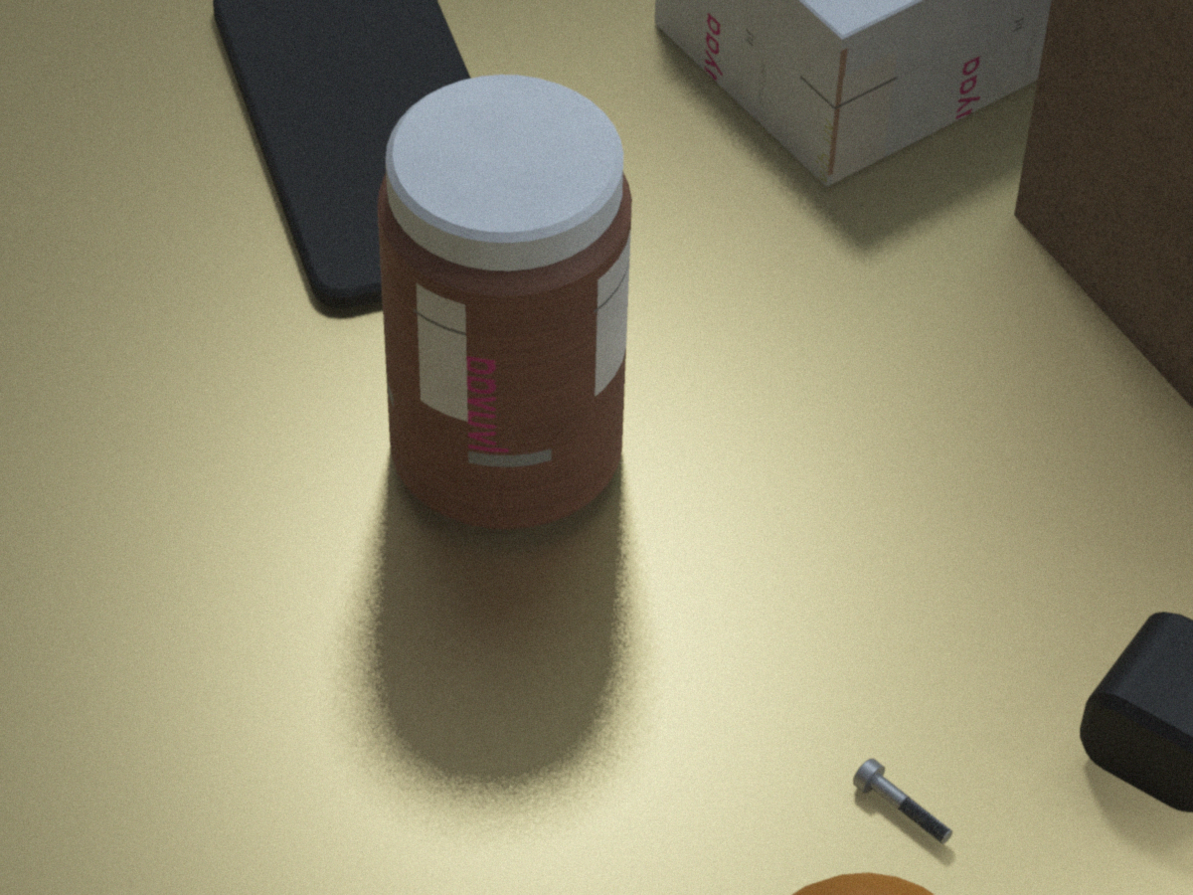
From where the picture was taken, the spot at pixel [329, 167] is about 101.7 centimetres away.
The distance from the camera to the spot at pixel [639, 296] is 99.3 centimetres.
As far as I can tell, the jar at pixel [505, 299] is 84.6 centimetres from the camera.
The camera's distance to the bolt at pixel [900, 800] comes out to 86.2 centimetres.
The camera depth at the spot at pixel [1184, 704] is 85.2 centimetres.
